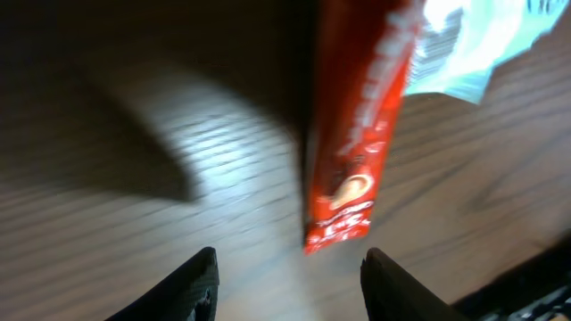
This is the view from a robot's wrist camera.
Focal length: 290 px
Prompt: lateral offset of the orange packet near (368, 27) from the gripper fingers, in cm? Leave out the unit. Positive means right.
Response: +2

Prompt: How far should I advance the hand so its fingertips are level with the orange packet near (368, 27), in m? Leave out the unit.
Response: 0.01

